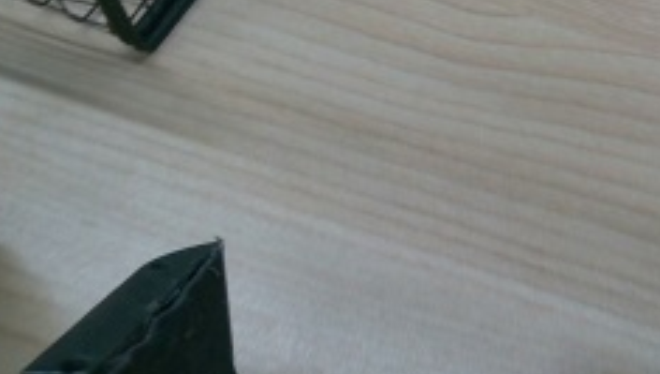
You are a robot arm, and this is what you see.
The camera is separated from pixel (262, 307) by 13.1 cm.
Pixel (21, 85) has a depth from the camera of 17.0 cm.
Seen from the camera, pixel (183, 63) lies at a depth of 16.9 cm.
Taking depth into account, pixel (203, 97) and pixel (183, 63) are 1.3 cm apart.
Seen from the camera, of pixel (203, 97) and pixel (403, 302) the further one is pixel (203, 97).
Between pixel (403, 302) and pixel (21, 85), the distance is 11.4 cm.
